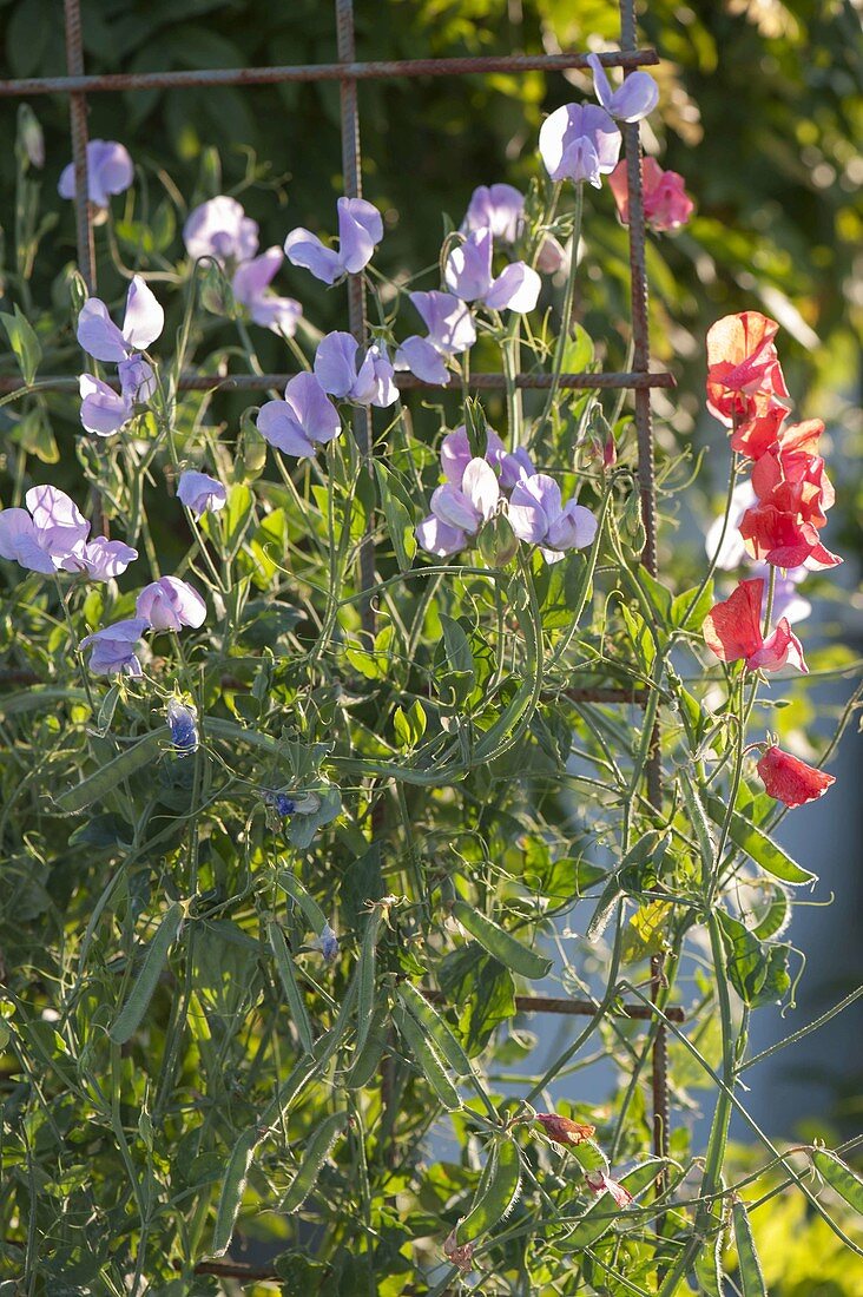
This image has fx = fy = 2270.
### What would the red sweet pea flower near (744, 368) measure tip to tip in centimetres?
5.1 centimeters.

### The red sweet pea flower near (744, 368) — how wide is it in reality in centimetres?
Something like 3.3 centimeters.

### Please, the length of the pale lilac flower near (460, 509) in centimetres?
Around 4.5 centimeters long.

### Tell me the distance between the camera and the red sweet pea flower near (744, 368). Measure in centimetres.
Around 102.2 centimeters.

### From the camera, how far is the pale lilac flower near (460, 509) in centimetres?
Roughly 98.0 centimeters from the viewpoint.

